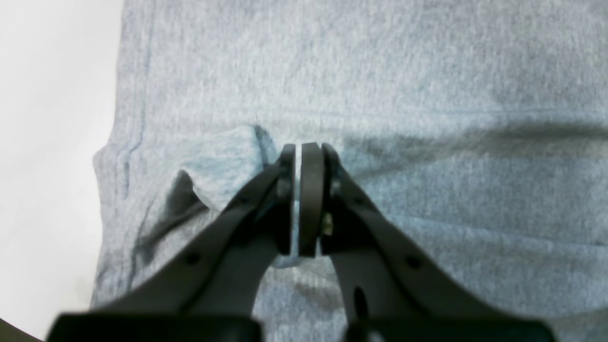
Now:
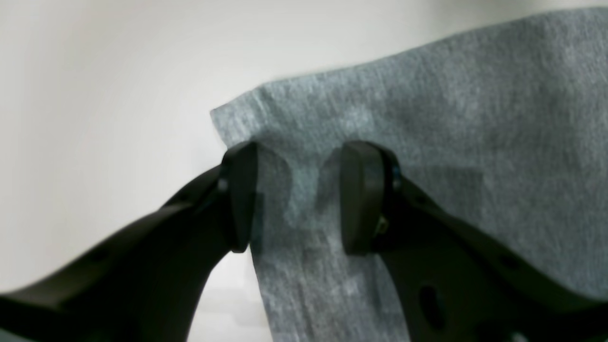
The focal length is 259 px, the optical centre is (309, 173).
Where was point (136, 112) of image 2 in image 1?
out of view
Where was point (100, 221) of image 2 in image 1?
out of view
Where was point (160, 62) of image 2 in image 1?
out of view
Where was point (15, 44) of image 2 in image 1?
out of view
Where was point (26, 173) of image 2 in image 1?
out of view
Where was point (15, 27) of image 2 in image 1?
out of view
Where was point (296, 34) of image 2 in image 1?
out of view
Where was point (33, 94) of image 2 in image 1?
out of view
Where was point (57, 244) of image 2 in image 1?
out of view
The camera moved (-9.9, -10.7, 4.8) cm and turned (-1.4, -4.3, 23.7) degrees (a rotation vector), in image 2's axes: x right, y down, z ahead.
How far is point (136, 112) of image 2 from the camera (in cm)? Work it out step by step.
Match in image 1: out of view, so can't triangulate
Depth by eye ~ 12.9 cm
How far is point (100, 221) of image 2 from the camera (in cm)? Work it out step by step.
Match in image 1: out of view, so can't triangulate
Depth by eye ~ 13.3 cm
